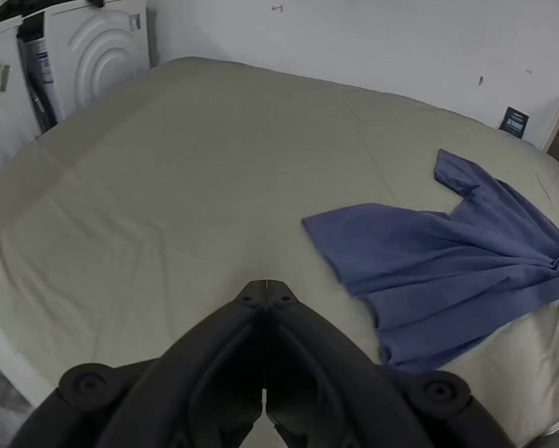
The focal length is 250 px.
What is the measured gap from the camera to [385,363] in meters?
0.250

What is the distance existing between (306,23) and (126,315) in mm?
1133

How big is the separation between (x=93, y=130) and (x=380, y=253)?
26.22 inches

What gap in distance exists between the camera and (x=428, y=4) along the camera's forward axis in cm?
63.4

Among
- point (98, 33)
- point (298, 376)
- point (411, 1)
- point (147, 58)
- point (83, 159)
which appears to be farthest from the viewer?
point (147, 58)

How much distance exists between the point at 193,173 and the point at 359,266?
31.1cm

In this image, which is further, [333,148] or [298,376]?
[333,148]

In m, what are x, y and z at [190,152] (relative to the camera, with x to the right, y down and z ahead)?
(-0.175, -0.136, 0.461)

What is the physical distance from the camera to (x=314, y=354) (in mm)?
71

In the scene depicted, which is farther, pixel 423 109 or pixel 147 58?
pixel 147 58

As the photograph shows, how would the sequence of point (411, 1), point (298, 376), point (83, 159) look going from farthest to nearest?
point (411, 1), point (83, 159), point (298, 376)

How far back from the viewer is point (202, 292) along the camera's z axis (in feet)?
0.956

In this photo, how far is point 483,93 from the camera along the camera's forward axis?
2.737 ft

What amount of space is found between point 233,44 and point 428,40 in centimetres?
88.3

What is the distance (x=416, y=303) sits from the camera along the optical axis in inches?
11.78

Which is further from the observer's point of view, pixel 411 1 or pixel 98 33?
pixel 411 1

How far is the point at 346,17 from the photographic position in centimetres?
76.8

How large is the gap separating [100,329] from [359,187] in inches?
17.73

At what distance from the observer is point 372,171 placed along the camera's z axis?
0.483 meters

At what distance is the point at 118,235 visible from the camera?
0.320m

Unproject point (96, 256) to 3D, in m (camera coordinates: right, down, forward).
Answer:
(-0.250, 0.056, 0.292)

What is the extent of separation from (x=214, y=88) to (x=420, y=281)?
2.431ft

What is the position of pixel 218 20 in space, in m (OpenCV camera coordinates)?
(-0.276, -0.905, 0.866)
